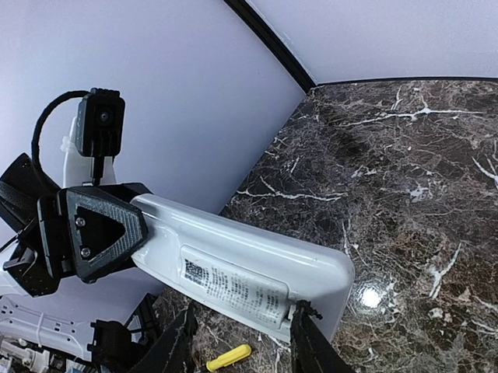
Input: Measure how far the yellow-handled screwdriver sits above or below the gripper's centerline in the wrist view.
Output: Move 267 mm down.
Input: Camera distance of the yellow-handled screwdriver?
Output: Maybe 330 mm.
